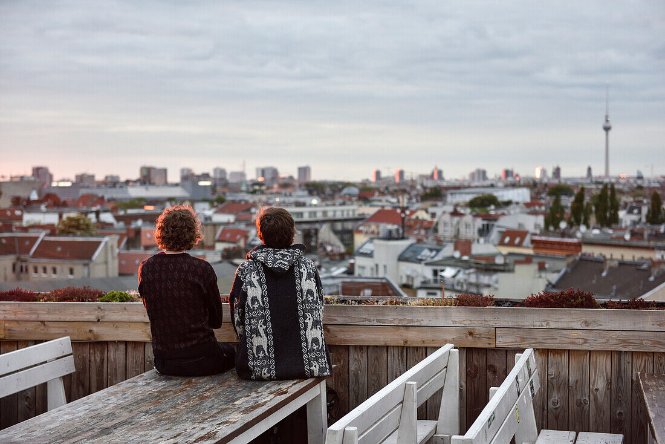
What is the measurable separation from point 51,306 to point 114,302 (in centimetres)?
43

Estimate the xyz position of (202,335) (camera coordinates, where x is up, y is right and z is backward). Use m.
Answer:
(-0.62, -0.71, -3.51)

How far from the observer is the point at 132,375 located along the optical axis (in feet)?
14.5

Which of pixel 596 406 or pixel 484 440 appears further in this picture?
pixel 596 406

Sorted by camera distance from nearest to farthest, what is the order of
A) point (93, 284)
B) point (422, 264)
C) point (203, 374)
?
point (203, 374)
point (93, 284)
point (422, 264)

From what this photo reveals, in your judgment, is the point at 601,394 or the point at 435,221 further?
the point at 435,221

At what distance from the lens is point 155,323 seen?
3.49 meters

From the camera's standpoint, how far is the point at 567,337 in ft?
12.7

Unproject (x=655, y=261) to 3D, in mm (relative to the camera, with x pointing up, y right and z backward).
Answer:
(-1774, 14699, -29219)

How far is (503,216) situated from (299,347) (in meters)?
56.3

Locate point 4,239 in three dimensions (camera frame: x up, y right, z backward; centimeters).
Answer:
(-126, -2401, -4703)

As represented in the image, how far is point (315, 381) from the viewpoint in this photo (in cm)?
338

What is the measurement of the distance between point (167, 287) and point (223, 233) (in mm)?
57123

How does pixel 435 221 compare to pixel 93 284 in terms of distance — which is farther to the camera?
pixel 435 221

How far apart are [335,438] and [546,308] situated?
7.37ft

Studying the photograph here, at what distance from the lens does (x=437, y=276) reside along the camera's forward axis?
115 feet

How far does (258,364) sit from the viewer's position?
3.36m

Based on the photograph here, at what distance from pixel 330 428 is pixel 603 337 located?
7.71ft

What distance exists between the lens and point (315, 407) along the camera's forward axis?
11.5 feet

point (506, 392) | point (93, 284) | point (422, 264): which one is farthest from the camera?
point (422, 264)

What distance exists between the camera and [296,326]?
3.40m

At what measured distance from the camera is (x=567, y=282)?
31.1m

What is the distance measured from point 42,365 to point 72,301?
2.52 ft
